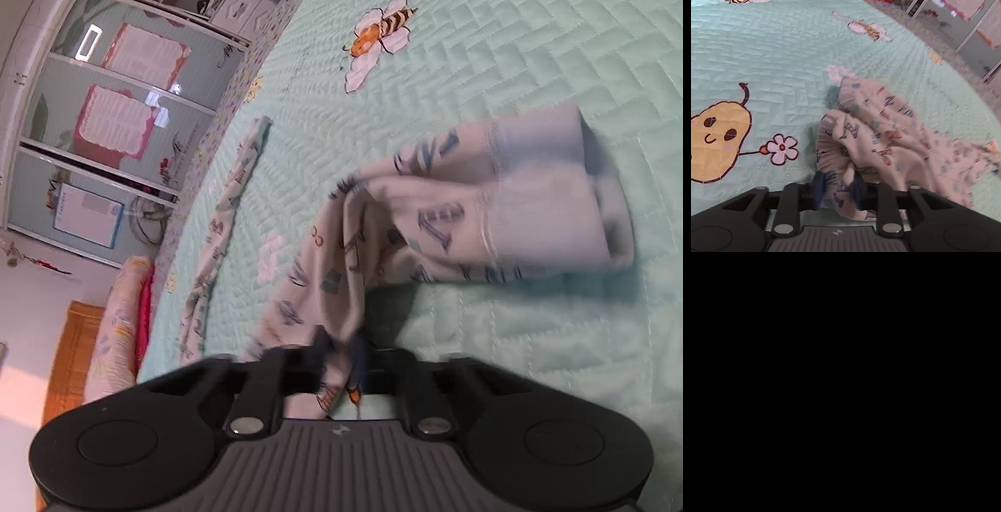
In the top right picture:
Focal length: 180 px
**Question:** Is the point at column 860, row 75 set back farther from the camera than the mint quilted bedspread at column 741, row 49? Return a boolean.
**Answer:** true

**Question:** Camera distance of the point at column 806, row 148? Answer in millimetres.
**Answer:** 174 mm

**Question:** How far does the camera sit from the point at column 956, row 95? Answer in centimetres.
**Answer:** 50.9 cm

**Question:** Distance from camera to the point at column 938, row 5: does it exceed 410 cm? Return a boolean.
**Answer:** false

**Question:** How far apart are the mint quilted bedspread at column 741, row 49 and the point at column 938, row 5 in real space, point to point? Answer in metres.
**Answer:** 2.373 m

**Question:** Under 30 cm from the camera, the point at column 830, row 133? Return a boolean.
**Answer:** true

